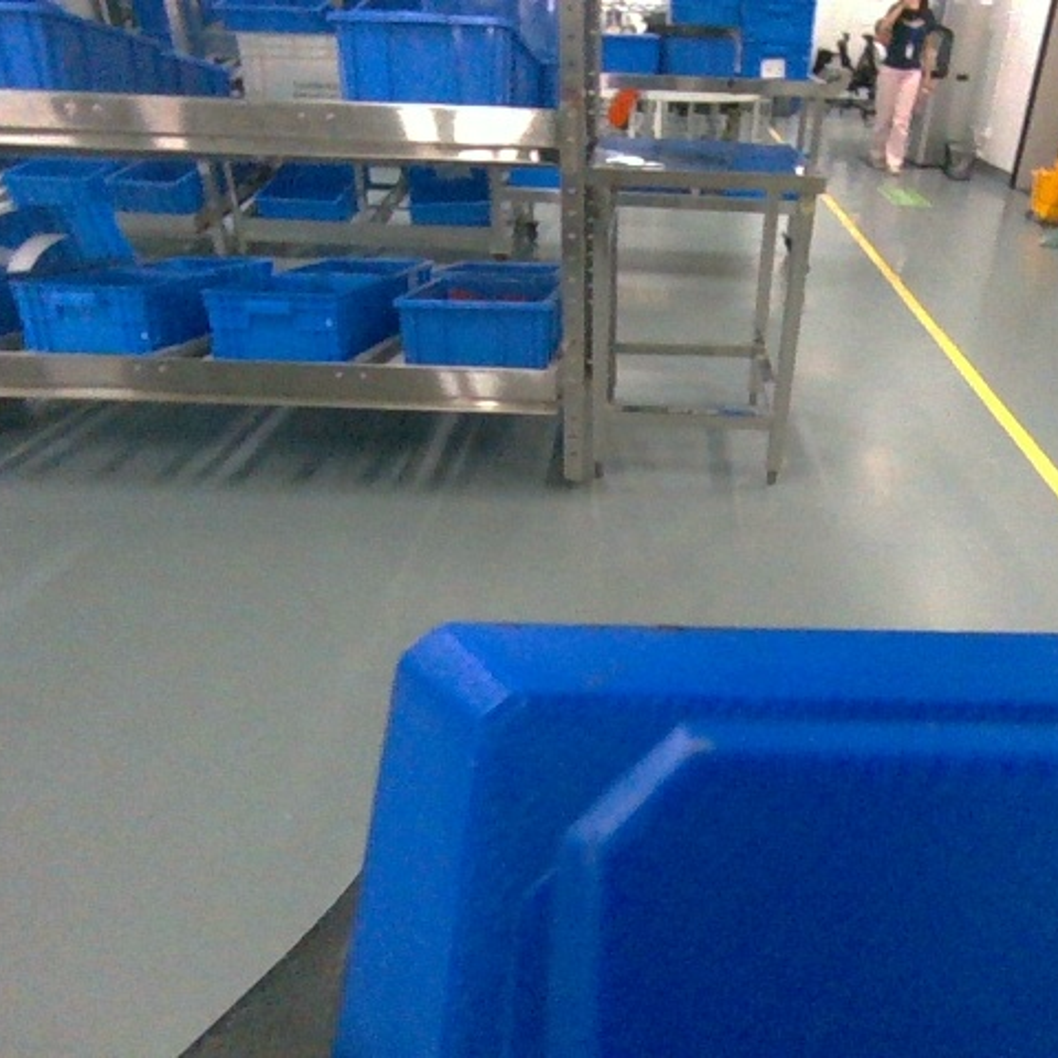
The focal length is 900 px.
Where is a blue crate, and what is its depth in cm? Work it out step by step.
Position in the image: (474, 318)
Edge pixels: (402, 320), (558, 320)
Apparent span = 558 − 402 = 156 px
Physical span ≈ 35.5 cm
Distance = focal length × physical span / apparent span = 900 × 35.5 / 156 = 204.8 cm
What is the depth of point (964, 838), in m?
0.059
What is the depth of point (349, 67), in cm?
173.5
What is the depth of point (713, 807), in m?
0.056
